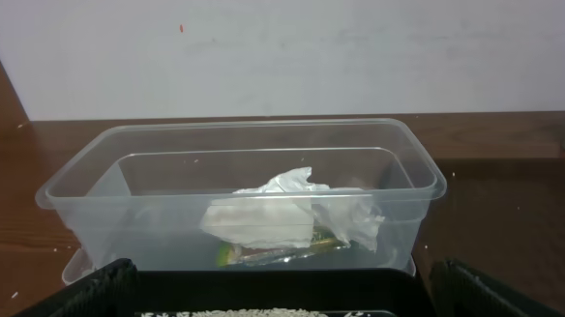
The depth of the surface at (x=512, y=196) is 14.8 inches.
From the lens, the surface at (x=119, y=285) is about 3.4 inches away.
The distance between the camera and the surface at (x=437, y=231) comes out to 13.0 inches.
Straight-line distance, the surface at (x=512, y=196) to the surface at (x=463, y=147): 5.2 inches.
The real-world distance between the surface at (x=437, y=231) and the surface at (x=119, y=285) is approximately 12.8 inches.
